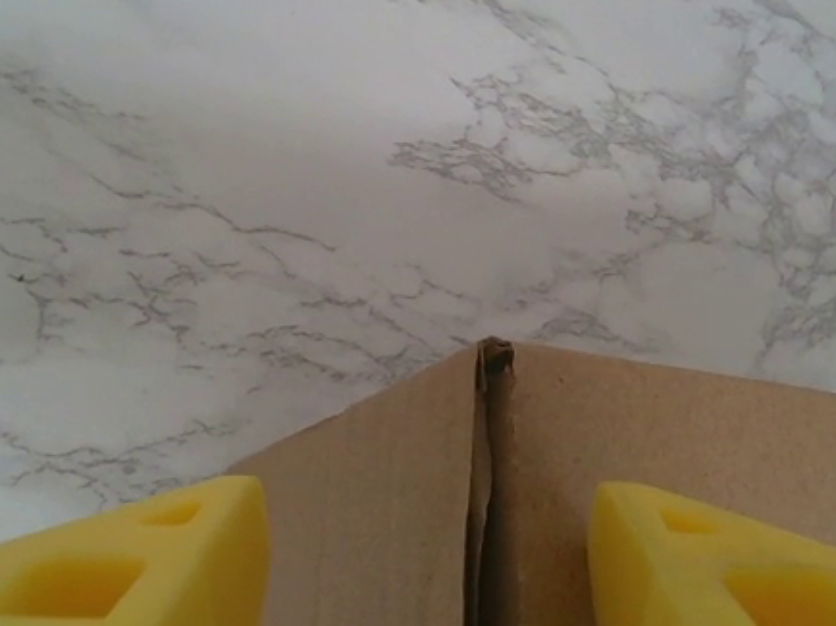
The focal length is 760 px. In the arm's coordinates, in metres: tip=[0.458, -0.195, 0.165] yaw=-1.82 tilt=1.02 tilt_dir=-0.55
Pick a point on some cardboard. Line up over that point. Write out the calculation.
Cardboard: pixel (428, 619)
Where the gripper would land: (374, 533)
Error right in the image ≈ 0.005 m
Error up in the image ≈ -0.012 m
Image right, in the arm's axes = (cos(yaw), sin(yaw)) = (cos(-1.82), sin(-1.82)) = (-0.247, -0.969)
Image up, in the arm's axes = (-sin(yaw), cos(yaw)) = (0.969, -0.247)
Move = error right × image right + error up × image up = 0.005 × (-0.247, -0.969) + (-0.012) × (0.969, -0.247) = (-0.013, -0.002) m
New position = tip + move = (0.458, -0.195) + (-0.013, -0.002) = (0.445, -0.197) m
Distance to move = √((-0.013)² + (-0.002)²) = 0.013 m
Already lined up (within 0.02 m)? 0.013 < 0.02, so yes
